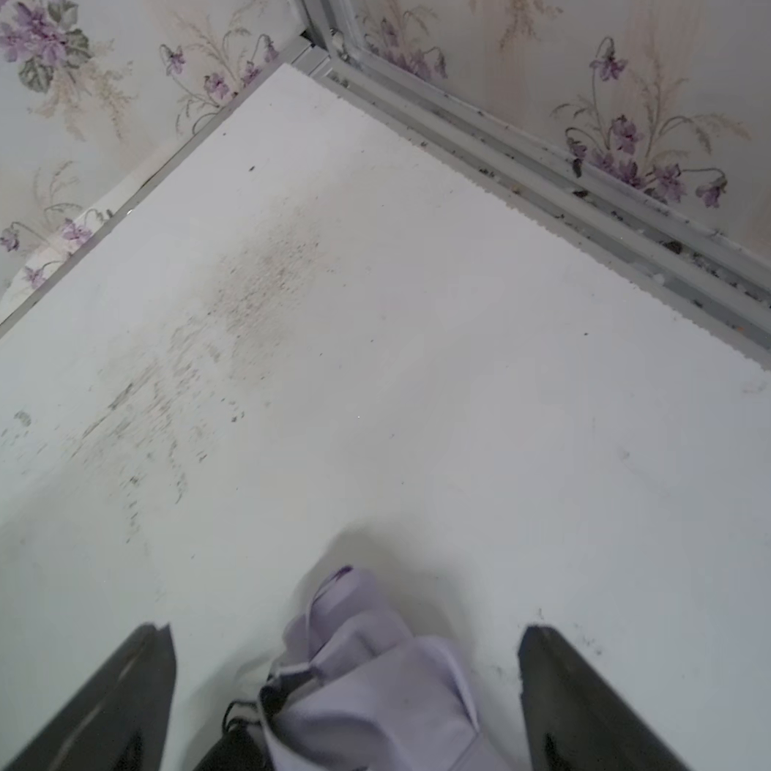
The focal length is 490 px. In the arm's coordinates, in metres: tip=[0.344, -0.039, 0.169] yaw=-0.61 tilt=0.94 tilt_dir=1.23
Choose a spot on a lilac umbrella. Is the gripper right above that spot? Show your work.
Lilac umbrella: pixel (376, 703)
Spot straight below the gripper: (437, 634)
Error right in the image ≈ -0.021 m
Error up in the image ≈ -0.021 m
Image right, in the arm's axes = (cos(yaw), sin(yaw)) = (cos(-0.61), sin(-0.61)) = (0.820, -0.573)
Image up, in the arm's axes = (-sin(yaw), cos(yaw)) = (0.573, 0.820)
Move = error right · image right + error up · image up = -0.021 · (0.820, -0.573) + (-0.021) · (0.573, 0.820) = (-0.029, -0.005) m
Target = tip + move = (0.344, -0.039) + (-0.029, -0.005) = (0.315, -0.044) m
Length of the move = √((-0.029)² + (-0.005)²) = 0.029 m
Lined up (within 0.02 m)? 0.029 ≥ 0.02, so no
